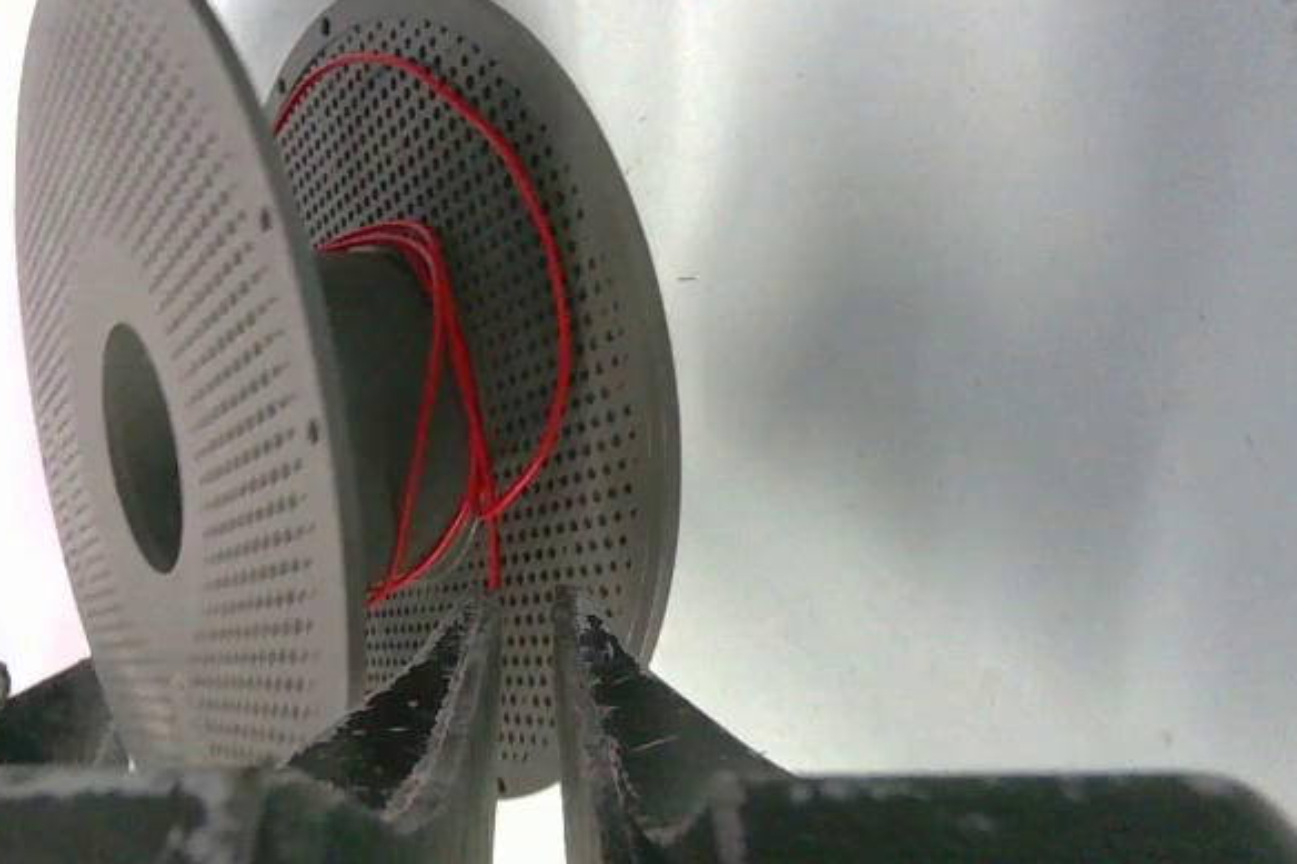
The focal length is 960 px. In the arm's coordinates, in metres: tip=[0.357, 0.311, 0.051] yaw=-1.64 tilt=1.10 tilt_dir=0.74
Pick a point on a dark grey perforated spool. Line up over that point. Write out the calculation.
Dark grey perforated spool: at (380, 154)
Spot straight below the gripper: (526, 606)
Offset right in the picture: about -0.097 m
Offset up in the picture: about 0.079 m
Picture right, in the arm's axes = (cos(yaw), sin(yaw)) = (cos(-1.64), sin(-1.64)) = (-0.069, -0.998)
Picture up, in the arm's axes = (-sin(yaw), cos(yaw)) = (0.998, -0.069)
Move = offset right * picture right + offset up * picture up = -0.097 * (-0.069, -0.998) + 0.079 * (0.998, -0.069) = (0.086, 0.091) m
Target = tip + move = (0.357, 0.311) + (0.086, 0.091) = (0.443, 0.402) m
Distance to move = sqrt(0.086^2 + 0.091^2) = 0.125 m
Lined up before moving (within 0.02 m)? 0.125 >= 0.02, so no
